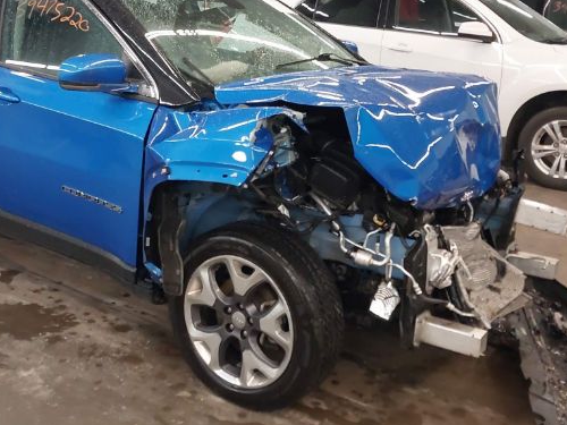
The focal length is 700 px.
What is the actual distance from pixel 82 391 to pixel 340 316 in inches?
42.9

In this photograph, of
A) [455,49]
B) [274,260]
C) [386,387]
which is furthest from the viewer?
[455,49]

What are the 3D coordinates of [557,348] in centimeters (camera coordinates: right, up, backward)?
(106, -53, -293)

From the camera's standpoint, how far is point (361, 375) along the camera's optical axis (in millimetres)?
3130

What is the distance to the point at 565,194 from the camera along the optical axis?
6.18 m

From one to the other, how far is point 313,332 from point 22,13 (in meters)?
2.04

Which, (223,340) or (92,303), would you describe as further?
(92,303)

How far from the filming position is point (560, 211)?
3408mm

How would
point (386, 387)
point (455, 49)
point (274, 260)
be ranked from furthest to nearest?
point (455, 49) → point (386, 387) → point (274, 260)

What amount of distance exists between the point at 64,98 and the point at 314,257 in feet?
4.22

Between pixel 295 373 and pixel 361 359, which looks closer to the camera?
pixel 295 373

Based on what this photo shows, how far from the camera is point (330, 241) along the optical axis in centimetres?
272

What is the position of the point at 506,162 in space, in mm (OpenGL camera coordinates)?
(1059, 244, -3478)

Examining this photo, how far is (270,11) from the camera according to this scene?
3751mm

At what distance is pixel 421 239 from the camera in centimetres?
254

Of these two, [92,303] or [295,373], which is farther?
[92,303]

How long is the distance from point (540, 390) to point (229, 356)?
114cm

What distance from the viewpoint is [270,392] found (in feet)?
8.81

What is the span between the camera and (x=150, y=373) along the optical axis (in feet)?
9.82

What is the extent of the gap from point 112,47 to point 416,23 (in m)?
4.32

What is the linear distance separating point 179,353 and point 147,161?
939 millimetres

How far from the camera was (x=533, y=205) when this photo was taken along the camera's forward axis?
337cm

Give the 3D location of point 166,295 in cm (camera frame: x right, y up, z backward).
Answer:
(-48, -34, -289)
